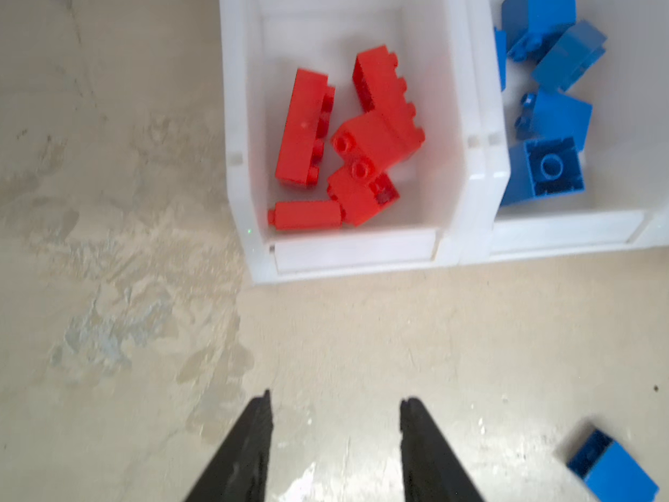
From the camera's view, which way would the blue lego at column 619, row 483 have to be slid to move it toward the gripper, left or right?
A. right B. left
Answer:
B
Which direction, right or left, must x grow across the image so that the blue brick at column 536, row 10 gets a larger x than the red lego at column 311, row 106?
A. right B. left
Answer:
A
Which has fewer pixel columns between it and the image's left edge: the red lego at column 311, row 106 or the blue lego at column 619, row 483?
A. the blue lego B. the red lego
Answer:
B
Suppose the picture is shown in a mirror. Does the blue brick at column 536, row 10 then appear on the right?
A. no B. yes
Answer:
A
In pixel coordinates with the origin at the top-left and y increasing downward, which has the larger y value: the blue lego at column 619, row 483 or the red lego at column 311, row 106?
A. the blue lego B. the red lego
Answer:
A
